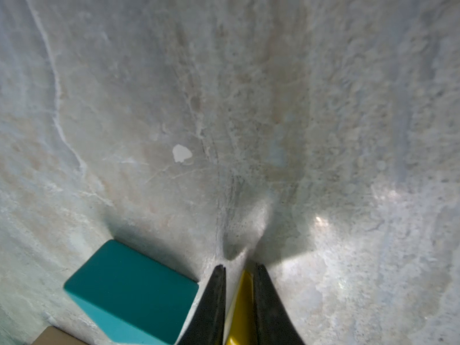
To tow the yellow block @ (x=243, y=326) farther from the teal wedge-shaped block @ (x=135, y=297), which way should the robot drag it, left or right?
Answer: Right
Cropping steadily from the left border, which object starts losing pixels first: the teal wedge-shaped block @ (x=135, y=297) or the yellow block @ (x=243, y=326)?
Answer: The teal wedge-shaped block
